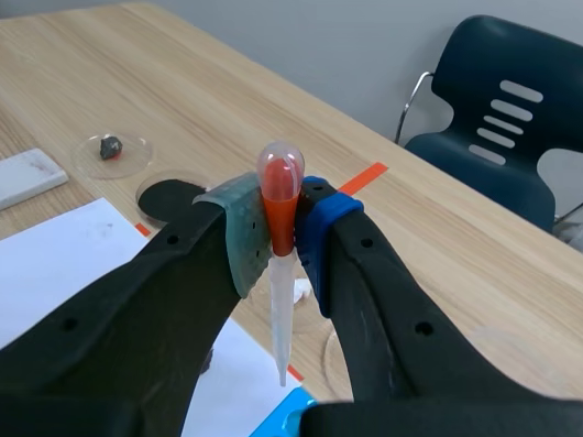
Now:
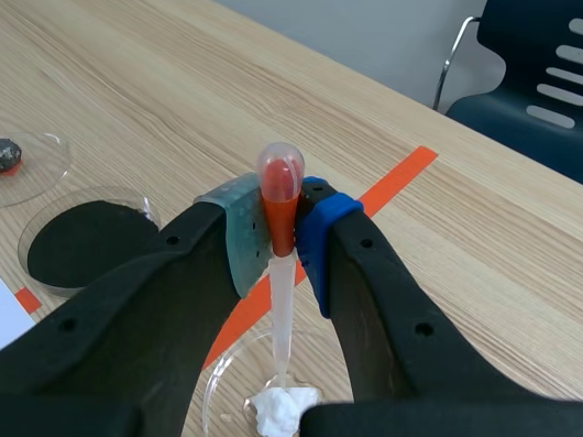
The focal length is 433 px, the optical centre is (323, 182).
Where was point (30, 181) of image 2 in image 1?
[129, 164]
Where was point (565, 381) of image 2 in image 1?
[447, 291]
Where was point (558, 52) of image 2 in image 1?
[492, 104]
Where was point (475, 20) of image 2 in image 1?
[430, 75]
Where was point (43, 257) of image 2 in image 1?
[147, 207]
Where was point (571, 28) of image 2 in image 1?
[501, 87]
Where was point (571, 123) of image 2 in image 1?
[503, 161]
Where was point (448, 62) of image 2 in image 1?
[407, 105]
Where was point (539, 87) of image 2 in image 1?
[479, 130]
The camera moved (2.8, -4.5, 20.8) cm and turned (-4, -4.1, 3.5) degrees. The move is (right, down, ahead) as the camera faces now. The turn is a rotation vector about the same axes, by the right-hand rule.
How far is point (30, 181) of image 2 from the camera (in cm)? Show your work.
In image 1: (129, 164)
Lens distortion: small
Corrected for the turn = (129, 164) rotated by (4, 4.1, -3.5) degrees = (163, 145)
Shift in x = 163 - 30 = 133 px
Pixels from centre = 163 - 323 = -160 px
Depth = (focal length * move right - pixels from centre * move ahead) / shift = (433 * 2.8 - (-160) * 20.8) / 133 = (1212.4 - (-3328)) / 133 = 4540.4 / 133 = 34.1 cm
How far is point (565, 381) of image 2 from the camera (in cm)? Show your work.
In image 1: (447, 291)
Lens distortion: small
Corrected for the turn = (447, 291) rotated by (4, 4.1, -3.5) degrees = (485, 253)
Shift in y = 253 - 381 = -128 px
Pixels from centre = 253 - 182 = 71 px
Depth = (focal length * move down - pixels from centre * move ahead) / shift = (433 * (-4.5) - 71 * 20.8) / (-128) = (-1948.5 - 1476.8) / (-128) = -3425.3 / (-128) = 26.8 cm
